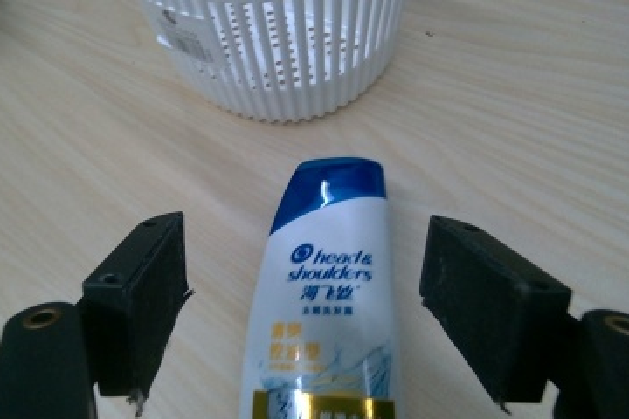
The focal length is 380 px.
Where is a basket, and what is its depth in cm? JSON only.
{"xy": [278, 58], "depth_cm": 17.7}
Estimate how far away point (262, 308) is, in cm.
15.3
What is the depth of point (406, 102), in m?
0.219
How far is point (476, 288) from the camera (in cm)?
7.8
